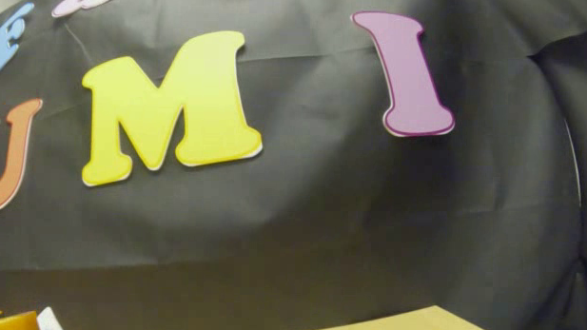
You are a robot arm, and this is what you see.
[request] I'm checking: pixel [334, 208] further than 100 cm from the camera? True or false?
[reply] False
[request] I'm checking: pixel [312, 26] further than 30 cm from the camera? True or false?
[reply] True
[request] I'm checking: pixel [309, 7] further than 90 cm from the camera? True or false?
[reply] False
